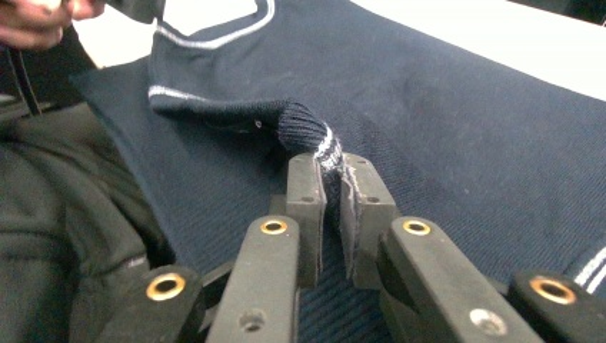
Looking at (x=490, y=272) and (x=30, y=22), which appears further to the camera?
(x=30, y=22)

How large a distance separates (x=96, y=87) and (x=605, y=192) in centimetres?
39.9

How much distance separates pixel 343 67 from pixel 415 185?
0.15 meters

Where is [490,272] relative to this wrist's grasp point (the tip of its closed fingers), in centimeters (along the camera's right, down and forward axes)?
(9.1, 4.7, 5.1)

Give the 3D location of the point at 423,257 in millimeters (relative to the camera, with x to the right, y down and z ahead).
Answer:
(24, 17, 61)

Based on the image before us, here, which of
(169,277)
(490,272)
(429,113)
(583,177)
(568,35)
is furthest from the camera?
(568,35)

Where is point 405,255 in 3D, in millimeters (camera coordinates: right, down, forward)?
(21, 17, 63)

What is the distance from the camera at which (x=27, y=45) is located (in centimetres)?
23.6

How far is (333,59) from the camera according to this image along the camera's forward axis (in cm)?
31.5

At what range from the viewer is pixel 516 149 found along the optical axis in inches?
8.80

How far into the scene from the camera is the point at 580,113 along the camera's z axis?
9.87 inches

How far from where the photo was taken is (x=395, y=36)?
351 mm

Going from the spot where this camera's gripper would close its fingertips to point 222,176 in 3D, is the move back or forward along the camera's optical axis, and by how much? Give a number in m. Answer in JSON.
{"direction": "forward", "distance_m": 0.091}

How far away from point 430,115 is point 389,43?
5.12 inches

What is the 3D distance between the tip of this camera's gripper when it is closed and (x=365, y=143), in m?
0.12

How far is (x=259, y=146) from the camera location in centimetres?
21.6

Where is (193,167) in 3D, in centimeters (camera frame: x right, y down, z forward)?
(-7.4, -0.2, 21.1)

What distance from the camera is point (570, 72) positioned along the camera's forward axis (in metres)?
0.32

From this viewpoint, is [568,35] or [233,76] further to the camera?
[568,35]

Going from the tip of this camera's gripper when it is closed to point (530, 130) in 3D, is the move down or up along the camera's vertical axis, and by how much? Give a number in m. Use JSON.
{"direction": "up", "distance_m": 0.038}

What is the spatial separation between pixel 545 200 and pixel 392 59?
0.19m

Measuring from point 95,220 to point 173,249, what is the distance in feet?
0.31

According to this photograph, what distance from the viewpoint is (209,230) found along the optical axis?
17.8 centimetres

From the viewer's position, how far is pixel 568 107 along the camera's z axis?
25.6 centimetres

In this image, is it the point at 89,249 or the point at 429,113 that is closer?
the point at 89,249

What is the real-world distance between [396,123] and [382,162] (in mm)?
47

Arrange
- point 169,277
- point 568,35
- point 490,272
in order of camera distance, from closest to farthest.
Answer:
point 169,277 < point 490,272 < point 568,35
